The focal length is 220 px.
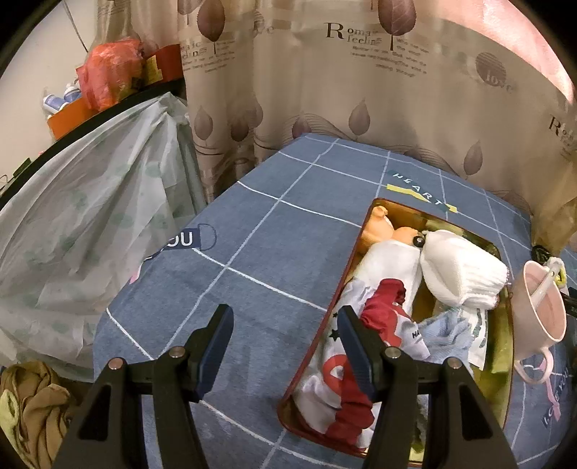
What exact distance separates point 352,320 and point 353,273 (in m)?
0.083

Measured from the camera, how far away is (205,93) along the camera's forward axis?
0.403 m

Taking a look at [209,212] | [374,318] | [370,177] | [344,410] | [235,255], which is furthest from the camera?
[370,177]

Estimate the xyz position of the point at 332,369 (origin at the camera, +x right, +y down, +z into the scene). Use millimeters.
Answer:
(30, 76, 121)

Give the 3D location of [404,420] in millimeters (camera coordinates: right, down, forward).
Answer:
(33, 48, 40)

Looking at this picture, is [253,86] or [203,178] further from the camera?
[203,178]

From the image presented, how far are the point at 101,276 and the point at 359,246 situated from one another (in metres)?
0.670

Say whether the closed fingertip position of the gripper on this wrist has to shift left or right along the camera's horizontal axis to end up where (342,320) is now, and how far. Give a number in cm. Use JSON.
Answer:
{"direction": "right", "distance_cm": 2.9}

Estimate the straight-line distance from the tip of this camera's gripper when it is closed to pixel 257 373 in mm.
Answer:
74

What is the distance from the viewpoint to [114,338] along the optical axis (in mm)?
165

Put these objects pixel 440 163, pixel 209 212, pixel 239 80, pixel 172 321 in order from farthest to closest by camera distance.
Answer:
pixel 239 80 → pixel 440 163 → pixel 209 212 → pixel 172 321

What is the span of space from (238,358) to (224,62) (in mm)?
595

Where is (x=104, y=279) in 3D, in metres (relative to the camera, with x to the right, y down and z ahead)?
(-0.530, 0.090, 0.485)

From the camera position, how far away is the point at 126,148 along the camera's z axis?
437 millimetres

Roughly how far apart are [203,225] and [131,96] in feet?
1.740

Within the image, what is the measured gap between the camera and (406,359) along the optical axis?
67 mm

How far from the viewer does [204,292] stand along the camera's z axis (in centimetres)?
20.8

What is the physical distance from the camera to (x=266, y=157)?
55.1 centimetres

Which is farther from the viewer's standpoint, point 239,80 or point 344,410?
point 239,80

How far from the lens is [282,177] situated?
0.340 m

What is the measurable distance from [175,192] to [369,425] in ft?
2.266

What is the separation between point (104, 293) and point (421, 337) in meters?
0.734

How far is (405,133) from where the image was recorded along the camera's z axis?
1.253ft

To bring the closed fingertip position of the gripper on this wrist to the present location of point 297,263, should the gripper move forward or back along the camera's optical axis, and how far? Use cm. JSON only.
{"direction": "forward", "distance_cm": 10.2}

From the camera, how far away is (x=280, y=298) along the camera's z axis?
204 mm

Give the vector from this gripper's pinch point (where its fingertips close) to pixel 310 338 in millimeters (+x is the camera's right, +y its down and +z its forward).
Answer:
(23, 42, 46)

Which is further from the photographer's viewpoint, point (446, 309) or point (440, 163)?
point (440, 163)
